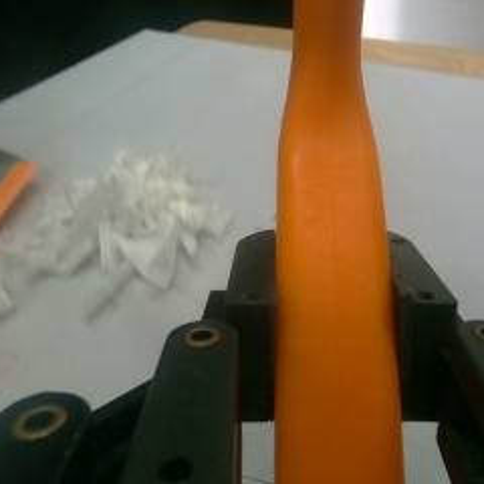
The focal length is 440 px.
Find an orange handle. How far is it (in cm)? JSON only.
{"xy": [337, 412], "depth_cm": 7.4}
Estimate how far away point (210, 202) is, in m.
0.311
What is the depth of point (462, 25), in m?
1.410
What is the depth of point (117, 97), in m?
0.474
